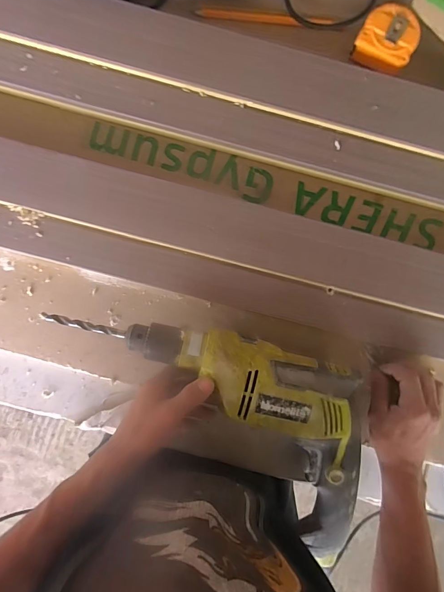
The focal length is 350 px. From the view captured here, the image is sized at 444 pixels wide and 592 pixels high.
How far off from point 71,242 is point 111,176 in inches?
3.43

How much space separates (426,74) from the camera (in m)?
0.457

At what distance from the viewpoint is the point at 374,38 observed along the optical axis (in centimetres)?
42.0

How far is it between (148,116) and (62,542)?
44.1 cm

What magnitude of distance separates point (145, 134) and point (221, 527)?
42.8 cm

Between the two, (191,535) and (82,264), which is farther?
(82,264)

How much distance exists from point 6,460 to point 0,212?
1273 mm

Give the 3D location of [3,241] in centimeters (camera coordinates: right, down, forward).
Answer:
(-24.8, -6.2, 39.6)

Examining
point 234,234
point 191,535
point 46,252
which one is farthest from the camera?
point 234,234

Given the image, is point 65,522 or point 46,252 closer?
point 65,522

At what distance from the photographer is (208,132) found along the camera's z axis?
0.432 m

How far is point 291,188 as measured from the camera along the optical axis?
442 mm

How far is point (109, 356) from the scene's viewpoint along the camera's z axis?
1.380 ft

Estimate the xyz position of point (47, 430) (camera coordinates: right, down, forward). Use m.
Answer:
(-0.657, 0.506, 1.298)

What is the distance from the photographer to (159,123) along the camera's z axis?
16.83 inches

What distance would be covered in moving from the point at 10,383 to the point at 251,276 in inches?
12.70

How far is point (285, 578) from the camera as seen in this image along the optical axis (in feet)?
0.973

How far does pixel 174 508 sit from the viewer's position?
29.5 cm

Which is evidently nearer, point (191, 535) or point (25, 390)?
point (191, 535)

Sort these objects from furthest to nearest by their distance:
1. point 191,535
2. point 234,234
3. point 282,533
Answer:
point 234,234, point 282,533, point 191,535

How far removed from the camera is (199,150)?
43.7 centimetres

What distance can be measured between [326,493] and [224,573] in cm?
17.6

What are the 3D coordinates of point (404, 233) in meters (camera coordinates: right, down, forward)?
(0.229, -0.078, 0.448)
